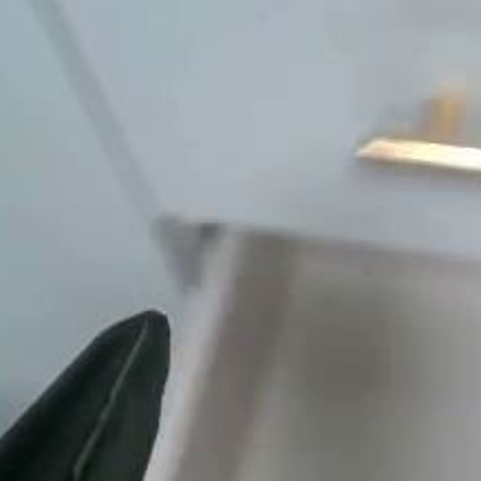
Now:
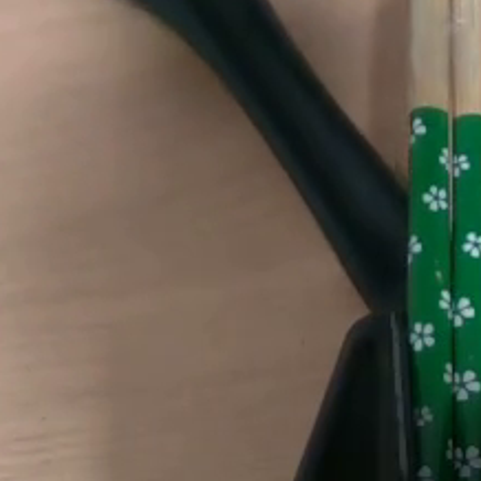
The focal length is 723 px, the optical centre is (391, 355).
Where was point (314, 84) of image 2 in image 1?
out of view
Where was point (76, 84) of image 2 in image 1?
out of view
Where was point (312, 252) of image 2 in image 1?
out of view
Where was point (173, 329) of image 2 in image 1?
out of view
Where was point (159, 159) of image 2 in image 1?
out of view
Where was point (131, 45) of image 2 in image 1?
out of view
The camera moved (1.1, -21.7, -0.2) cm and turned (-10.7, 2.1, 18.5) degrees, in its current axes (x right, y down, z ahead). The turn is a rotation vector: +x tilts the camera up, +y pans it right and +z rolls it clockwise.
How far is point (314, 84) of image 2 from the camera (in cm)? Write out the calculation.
In image 1: out of view, so can't triangulate
Depth by eye ≈ 16.5 cm
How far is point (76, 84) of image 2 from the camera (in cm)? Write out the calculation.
In image 1: out of view, so can't triangulate
Depth by eye ≈ 18.3 cm
